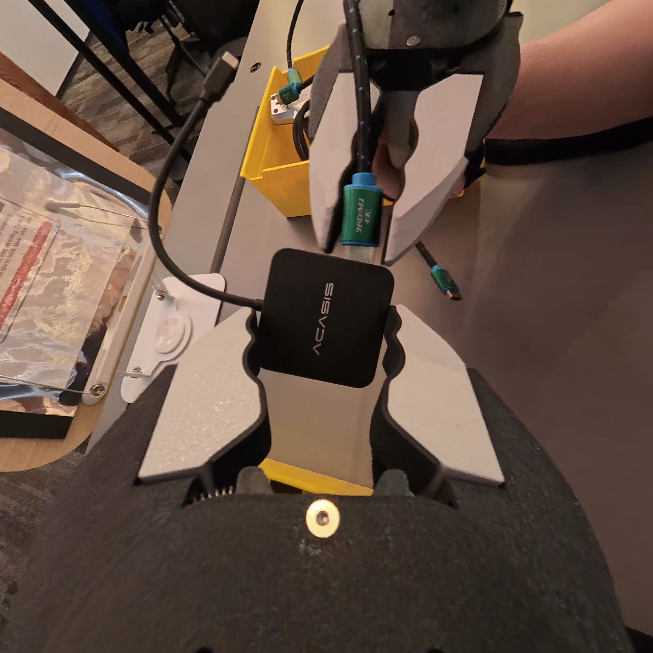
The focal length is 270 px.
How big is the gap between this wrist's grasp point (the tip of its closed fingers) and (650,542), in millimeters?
307

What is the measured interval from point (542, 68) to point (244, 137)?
0.535m

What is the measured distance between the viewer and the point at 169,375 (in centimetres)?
8.5

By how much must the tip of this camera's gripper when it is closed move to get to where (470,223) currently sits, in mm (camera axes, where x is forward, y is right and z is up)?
(194, 179, 118)

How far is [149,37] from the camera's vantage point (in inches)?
121.81

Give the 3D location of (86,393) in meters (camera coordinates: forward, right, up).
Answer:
(0.265, -0.232, -0.065)

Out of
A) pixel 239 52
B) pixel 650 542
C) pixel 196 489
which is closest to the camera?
pixel 196 489

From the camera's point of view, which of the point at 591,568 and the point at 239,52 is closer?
the point at 591,568

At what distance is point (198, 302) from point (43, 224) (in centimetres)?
20.9

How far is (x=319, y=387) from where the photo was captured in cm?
33.9

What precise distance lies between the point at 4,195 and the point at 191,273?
250 millimetres

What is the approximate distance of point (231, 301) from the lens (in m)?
0.138

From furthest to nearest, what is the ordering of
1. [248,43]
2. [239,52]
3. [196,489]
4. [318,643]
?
[239,52], [248,43], [196,489], [318,643]

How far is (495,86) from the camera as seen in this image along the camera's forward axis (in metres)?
0.122

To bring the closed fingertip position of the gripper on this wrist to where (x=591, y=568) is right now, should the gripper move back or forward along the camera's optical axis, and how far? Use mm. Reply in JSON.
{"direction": "back", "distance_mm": 97}

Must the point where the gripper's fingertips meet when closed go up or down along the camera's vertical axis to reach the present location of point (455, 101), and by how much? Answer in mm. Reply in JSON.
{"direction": "up", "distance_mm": 94}

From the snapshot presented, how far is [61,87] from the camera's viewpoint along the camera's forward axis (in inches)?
142.20

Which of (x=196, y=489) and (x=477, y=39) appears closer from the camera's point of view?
(x=196, y=489)

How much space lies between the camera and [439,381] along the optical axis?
0.277 ft

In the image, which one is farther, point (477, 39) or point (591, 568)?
point (477, 39)

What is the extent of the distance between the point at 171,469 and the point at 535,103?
33.1cm

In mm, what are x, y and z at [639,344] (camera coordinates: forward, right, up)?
(246, 280, -16)

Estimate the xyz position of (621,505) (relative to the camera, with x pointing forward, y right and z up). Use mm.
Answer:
(219, 236, -143)

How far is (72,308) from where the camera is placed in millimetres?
275

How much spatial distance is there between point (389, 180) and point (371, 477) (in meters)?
0.278

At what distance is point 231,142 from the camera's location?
0.582 m

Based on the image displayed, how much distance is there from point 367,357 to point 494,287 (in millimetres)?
247
